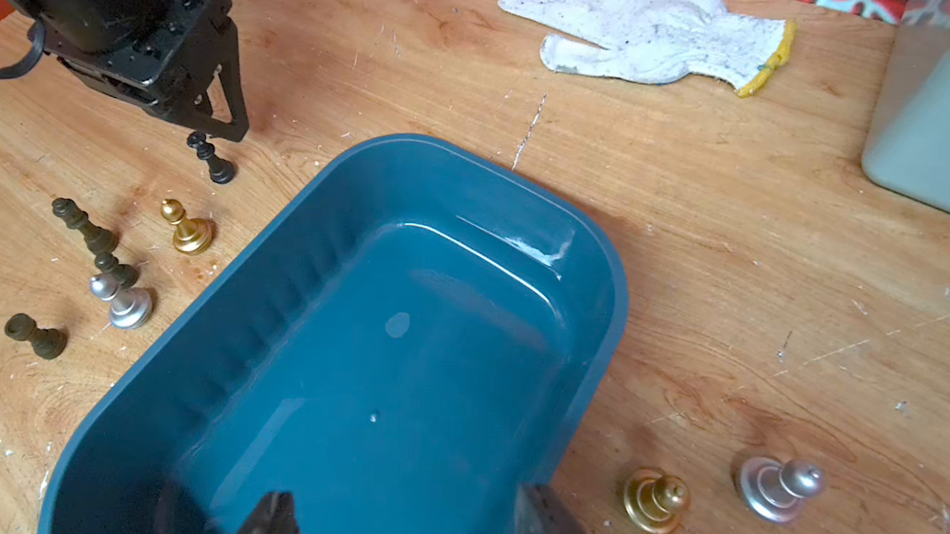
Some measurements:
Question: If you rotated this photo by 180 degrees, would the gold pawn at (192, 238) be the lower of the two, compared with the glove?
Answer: no

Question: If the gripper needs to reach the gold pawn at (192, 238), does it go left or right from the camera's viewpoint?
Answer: left

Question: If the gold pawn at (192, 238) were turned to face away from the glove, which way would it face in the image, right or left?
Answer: left

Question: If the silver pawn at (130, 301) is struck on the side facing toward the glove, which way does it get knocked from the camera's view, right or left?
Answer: left

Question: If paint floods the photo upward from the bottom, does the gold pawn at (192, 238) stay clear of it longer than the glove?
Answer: no

